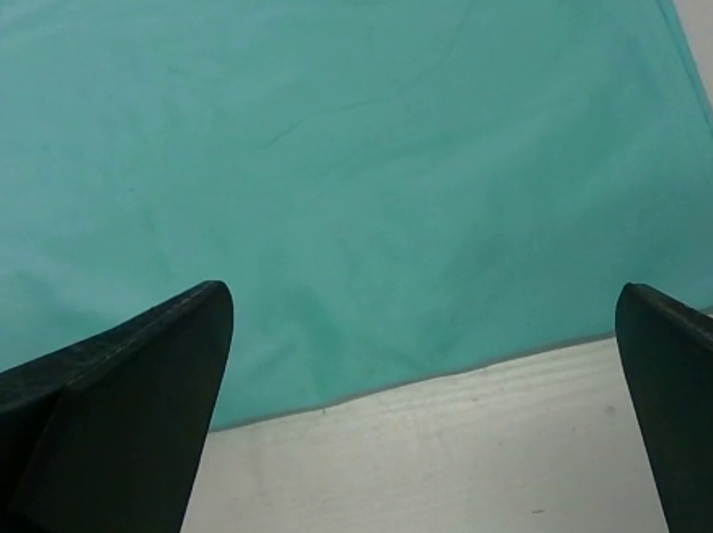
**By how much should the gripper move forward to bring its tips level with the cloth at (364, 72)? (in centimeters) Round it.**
24 centimeters

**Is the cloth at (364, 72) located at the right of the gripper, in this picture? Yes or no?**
no

